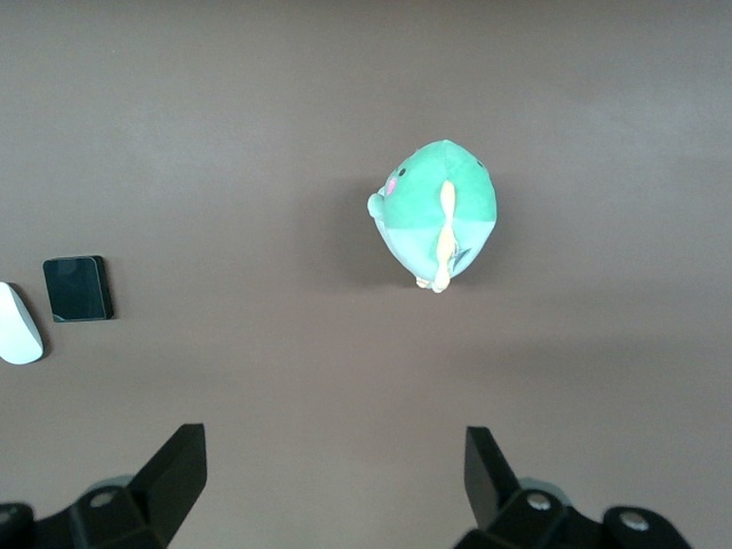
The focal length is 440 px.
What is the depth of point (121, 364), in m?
0.601
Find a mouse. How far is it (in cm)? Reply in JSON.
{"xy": [17, 326], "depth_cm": 58.5}
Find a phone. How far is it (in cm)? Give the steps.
Pixel: (79, 287)
Opposite edges: (72, 257), (83, 320)
Apparent size = sqrt((83 - 72)**2 + (320 - 257)**2) = 64 px
True size ~ 8.4 cm
Depth = focal length * true size / apparent size = 440 * 8.4 / 64 = 57.8 cm
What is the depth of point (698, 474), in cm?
59.4
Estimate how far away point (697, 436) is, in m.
0.584
